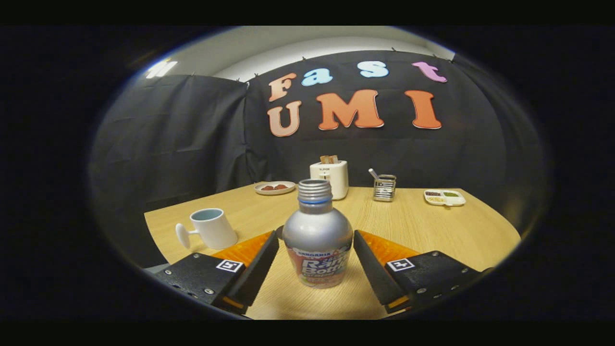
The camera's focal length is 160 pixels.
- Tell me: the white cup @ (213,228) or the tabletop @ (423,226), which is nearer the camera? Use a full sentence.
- Comparing the white cup @ (213,228) and the tabletop @ (423,226), the smaller distance from the camera belongs to the white cup.
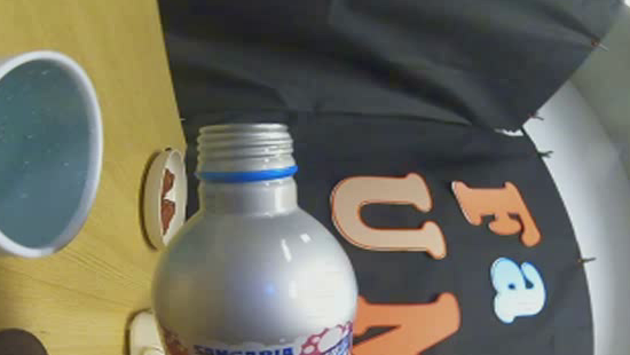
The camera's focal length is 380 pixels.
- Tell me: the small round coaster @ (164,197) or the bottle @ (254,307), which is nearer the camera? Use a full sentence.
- Comparing the small round coaster @ (164,197) and the bottle @ (254,307), the smaller distance from the camera belongs to the bottle.
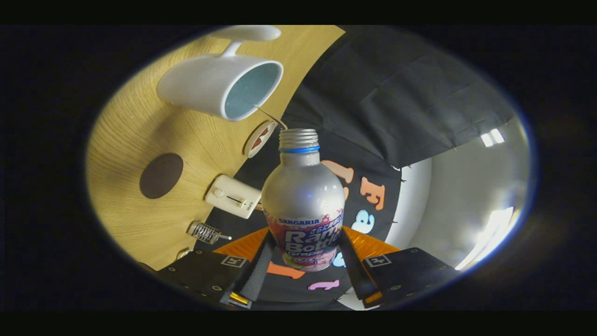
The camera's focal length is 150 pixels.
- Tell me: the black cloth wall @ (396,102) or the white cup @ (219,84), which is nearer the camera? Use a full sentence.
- Comparing the black cloth wall @ (396,102) and the white cup @ (219,84), the smaller distance from the camera belongs to the white cup.
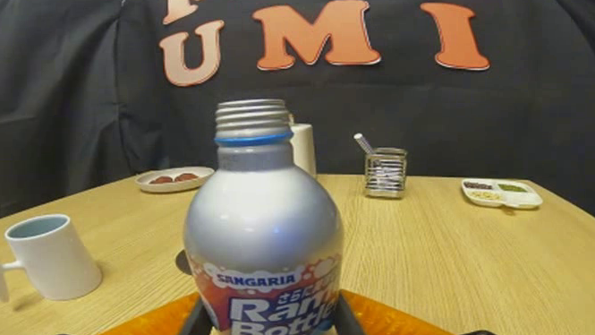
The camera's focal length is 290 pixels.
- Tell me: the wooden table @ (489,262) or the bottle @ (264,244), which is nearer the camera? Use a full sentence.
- Comparing the wooden table @ (489,262) and the bottle @ (264,244), the smaller distance from the camera belongs to the bottle.
